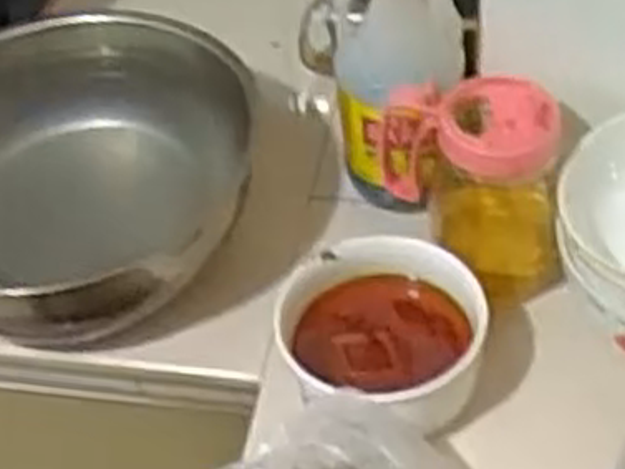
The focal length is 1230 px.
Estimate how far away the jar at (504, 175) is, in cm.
79.0
